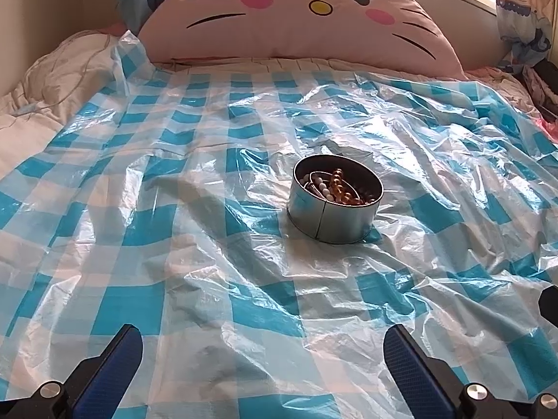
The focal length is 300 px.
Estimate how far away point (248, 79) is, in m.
0.73
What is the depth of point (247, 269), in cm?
26.1
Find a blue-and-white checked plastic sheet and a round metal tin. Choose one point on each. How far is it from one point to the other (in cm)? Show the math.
Blue-and-white checked plastic sheet: at (176, 229), depth ≈ 29.0 cm
Round metal tin: at (334, 211), depth ≈ 27.6 cm
Gap in the image plane ≈ 15.4 cm
Depth gap = 29.0 - 27.6 = 1.4 cm
Distance = sqrt(gap in the image plane^2 + depth gap^2) = sqrt(15.4^2 + 1.4^2) = 15.5 cm
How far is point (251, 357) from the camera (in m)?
0.17
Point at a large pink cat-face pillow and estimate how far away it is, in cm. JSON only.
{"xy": [298, 9], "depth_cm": 70.7}
